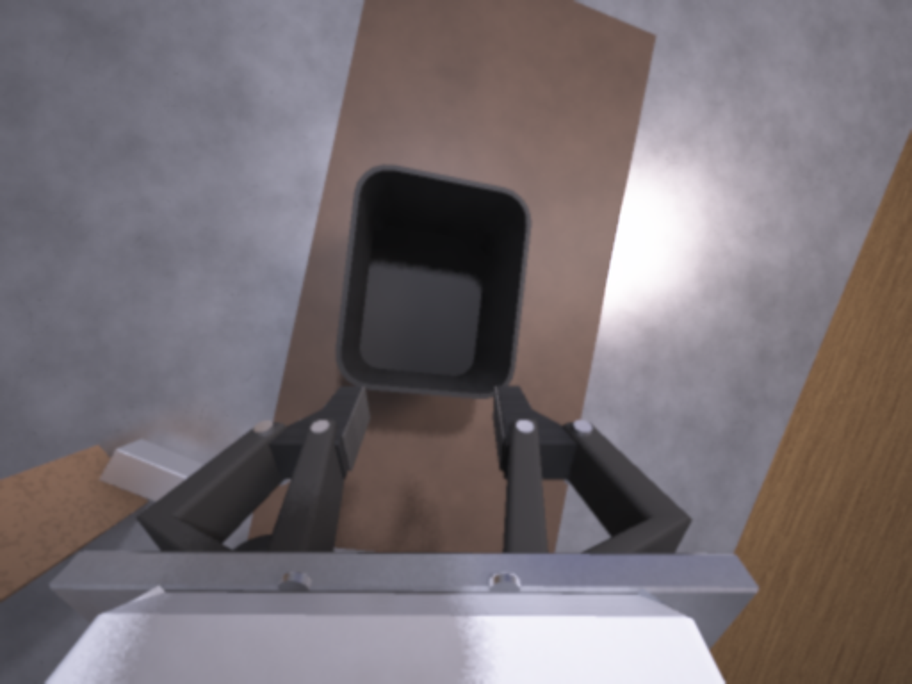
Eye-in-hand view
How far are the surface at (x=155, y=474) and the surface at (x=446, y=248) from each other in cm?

32.2 centimeters.

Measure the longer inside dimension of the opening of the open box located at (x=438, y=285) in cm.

14.2 centimeters.

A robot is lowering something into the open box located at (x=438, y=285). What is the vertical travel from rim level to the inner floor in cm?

11.4 centimeters.

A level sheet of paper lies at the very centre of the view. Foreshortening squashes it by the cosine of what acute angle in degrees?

10°.

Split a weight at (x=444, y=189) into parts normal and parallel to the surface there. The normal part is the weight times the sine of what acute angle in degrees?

1°.

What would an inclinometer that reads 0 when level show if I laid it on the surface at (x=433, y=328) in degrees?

0°.

